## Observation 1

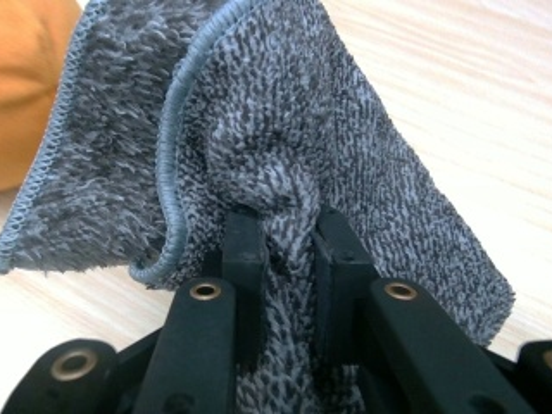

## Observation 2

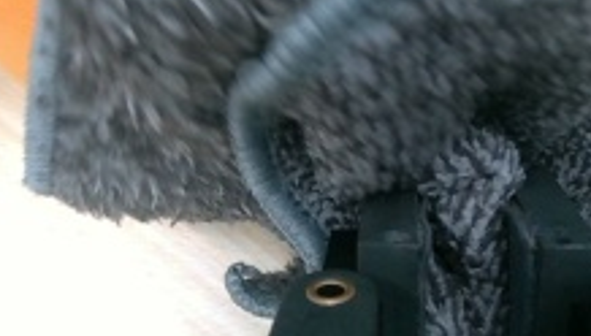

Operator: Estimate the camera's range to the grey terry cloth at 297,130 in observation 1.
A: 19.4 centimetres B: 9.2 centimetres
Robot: B
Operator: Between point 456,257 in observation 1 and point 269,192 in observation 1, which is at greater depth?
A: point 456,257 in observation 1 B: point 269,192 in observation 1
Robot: A
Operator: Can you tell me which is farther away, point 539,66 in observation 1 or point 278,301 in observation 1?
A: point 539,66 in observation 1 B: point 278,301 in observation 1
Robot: A
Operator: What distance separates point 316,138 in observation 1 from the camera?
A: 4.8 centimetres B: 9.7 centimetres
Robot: B
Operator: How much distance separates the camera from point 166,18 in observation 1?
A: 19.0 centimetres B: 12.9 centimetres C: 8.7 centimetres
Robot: C
